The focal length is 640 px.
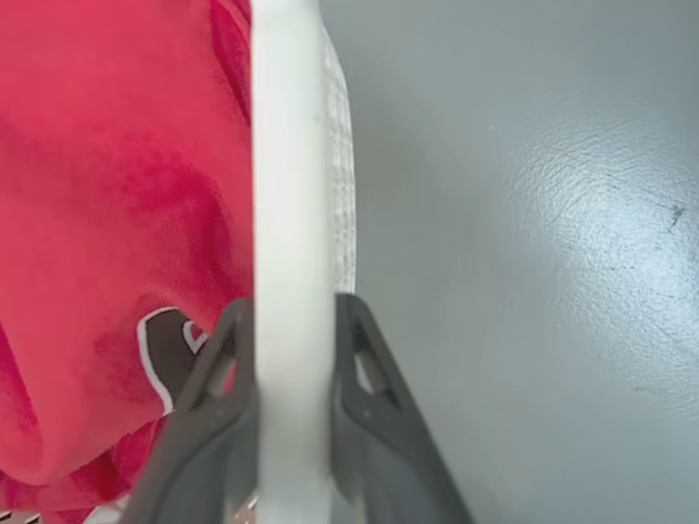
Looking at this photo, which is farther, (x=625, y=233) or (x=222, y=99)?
(x=625, y=233)

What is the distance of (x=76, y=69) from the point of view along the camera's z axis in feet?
0.435

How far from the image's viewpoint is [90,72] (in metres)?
0.133

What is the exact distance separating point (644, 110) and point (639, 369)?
14.9cm

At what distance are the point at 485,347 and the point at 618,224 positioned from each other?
0.344 feet

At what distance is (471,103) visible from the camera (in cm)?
39.8

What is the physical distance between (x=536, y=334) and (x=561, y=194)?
0.279 feet

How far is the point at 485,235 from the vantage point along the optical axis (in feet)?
1.328

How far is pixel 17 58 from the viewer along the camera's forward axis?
0.132m

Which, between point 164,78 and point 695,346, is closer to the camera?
point 164,78

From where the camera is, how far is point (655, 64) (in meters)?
0.375

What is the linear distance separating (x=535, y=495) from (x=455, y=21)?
0.296 metres

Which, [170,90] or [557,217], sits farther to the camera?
[557,217]

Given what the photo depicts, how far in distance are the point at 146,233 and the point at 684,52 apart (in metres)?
0.344

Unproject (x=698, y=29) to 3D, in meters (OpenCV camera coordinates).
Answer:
(0.188, -0.127, 0.369)

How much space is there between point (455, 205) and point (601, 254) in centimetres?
8.8

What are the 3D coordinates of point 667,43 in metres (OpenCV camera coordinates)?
(0.174, -0.120, 0.373)

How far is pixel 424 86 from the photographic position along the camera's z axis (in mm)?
402

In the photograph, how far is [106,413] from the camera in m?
0.142

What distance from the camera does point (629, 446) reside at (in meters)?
0.400

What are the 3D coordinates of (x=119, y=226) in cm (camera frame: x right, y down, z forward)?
(-5.0, -0.8, 13.5)
